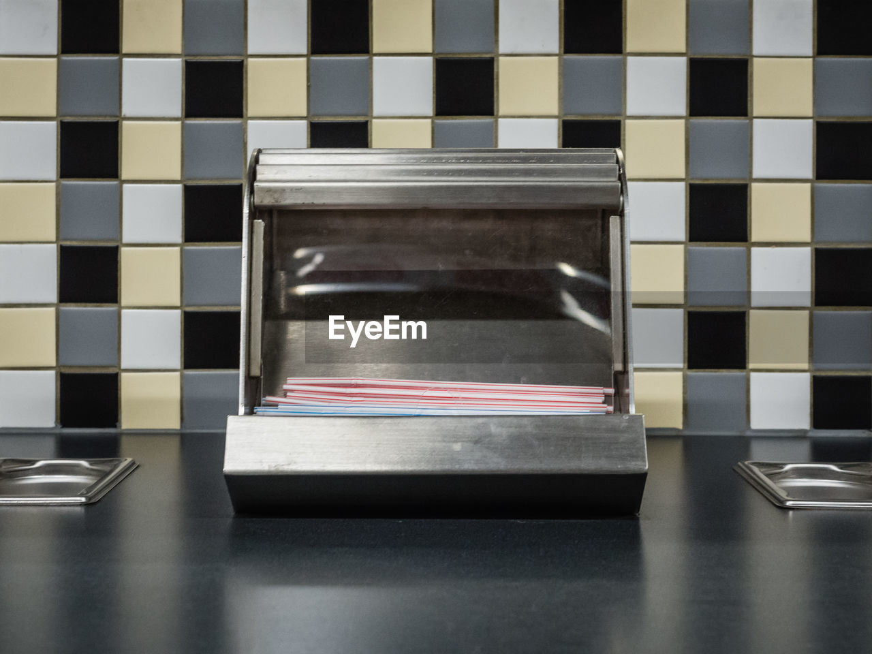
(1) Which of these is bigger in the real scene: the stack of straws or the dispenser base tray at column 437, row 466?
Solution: The dispenser base tray.
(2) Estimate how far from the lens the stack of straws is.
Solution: 69.3 cm.
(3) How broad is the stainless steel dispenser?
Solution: 25.2 cm.
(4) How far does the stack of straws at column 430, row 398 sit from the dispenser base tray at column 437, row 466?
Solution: 5.2 cm.
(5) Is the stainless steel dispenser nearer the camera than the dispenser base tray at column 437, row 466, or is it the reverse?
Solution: The dispenser base tray.
